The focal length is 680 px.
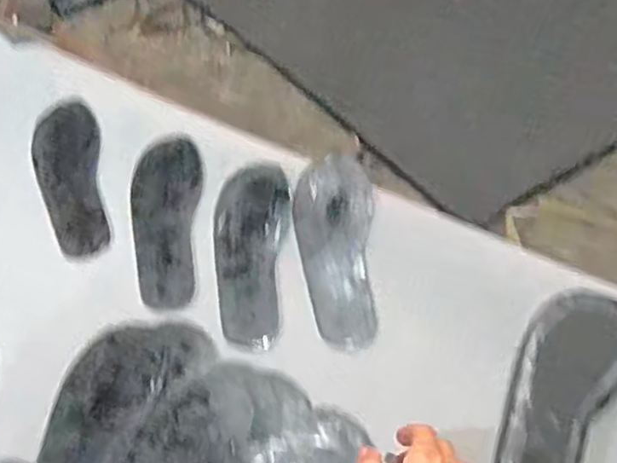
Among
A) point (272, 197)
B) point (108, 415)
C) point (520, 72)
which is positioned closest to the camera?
point (108, 415)

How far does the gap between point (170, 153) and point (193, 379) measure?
297 millimetres

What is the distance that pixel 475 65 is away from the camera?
0.94 metres

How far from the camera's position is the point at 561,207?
0.87 meters

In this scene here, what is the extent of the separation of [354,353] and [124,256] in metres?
0.28

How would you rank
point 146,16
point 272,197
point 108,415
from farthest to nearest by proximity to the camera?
point 146,16 > point 272,197 > point 108,415

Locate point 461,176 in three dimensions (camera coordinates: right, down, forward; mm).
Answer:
(190, -72, 904)

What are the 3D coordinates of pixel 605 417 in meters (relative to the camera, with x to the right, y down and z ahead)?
(0.275, 0.174, 0.700)

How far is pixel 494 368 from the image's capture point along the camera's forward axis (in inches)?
28.31

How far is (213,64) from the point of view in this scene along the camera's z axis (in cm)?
97.1

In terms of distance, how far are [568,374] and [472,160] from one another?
0.31m

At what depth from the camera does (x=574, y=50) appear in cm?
93.2

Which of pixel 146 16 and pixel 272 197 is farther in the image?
pixel 146 16

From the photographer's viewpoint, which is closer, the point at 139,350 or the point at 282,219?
the point at 139,350

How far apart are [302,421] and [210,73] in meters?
0.52

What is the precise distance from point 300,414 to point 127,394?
173mm

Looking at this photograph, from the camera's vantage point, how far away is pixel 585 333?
2.345 ft

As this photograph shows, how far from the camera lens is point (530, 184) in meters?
0.88

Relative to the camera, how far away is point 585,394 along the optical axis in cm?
69.8

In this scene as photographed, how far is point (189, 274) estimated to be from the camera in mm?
764

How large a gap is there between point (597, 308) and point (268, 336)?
1.073 ft

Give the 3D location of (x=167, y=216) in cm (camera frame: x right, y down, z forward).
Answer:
(-17.2, -1.9, 80.4)

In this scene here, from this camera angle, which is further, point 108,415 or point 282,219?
point 282,219
